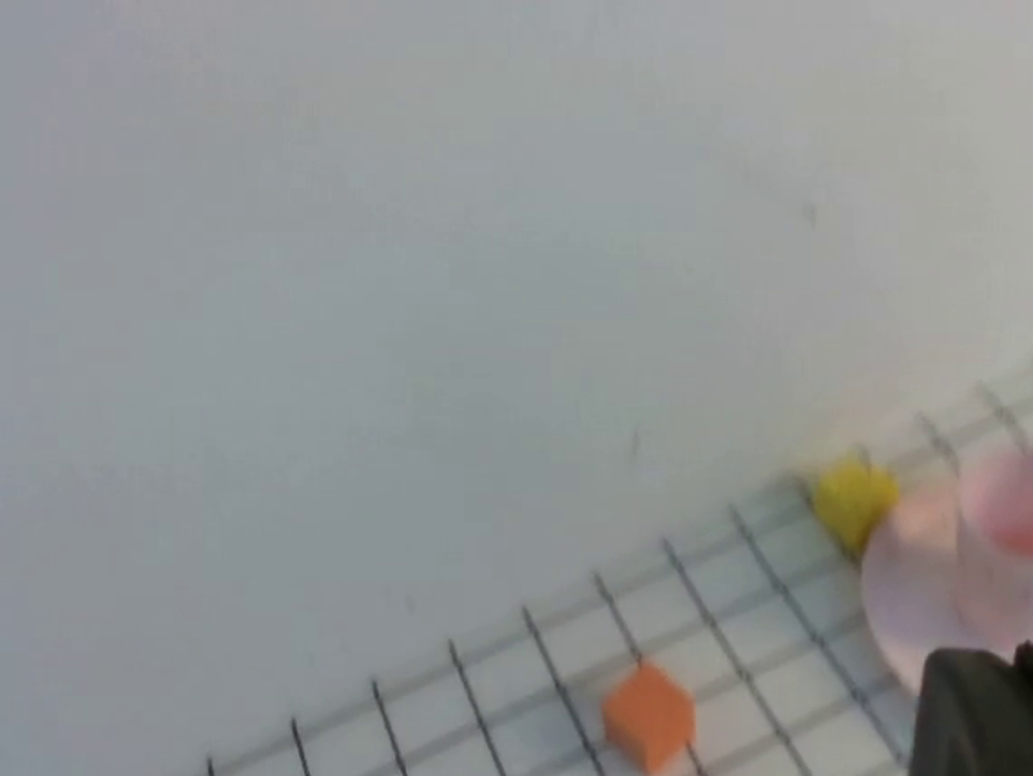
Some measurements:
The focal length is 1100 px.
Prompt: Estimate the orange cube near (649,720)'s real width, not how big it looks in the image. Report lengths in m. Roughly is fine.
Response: Roughly 0.05 m

